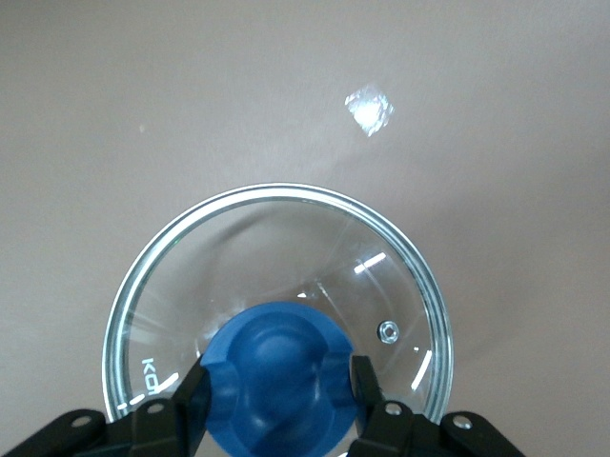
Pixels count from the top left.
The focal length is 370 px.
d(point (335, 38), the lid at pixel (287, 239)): 0.145 meters
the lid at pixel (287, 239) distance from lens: 0.263 meters
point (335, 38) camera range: 0.257 meters
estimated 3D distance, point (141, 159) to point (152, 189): 0.023 meters
